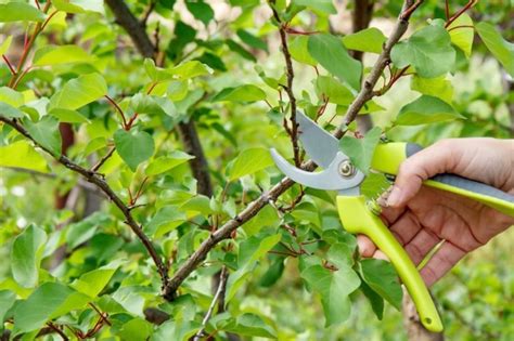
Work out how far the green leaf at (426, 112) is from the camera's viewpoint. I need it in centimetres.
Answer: Its depth is about 90.8 cm.
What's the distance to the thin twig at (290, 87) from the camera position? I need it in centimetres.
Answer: The depth is 90.0 cm.
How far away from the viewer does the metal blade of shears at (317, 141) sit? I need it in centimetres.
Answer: Estimated at 93.8 cm.
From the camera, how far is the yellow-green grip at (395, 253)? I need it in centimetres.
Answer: Close to 95.2 cm.
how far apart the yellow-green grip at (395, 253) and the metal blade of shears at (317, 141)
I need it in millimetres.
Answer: The distance is about 106 mm.
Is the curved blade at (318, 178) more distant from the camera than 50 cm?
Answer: yep
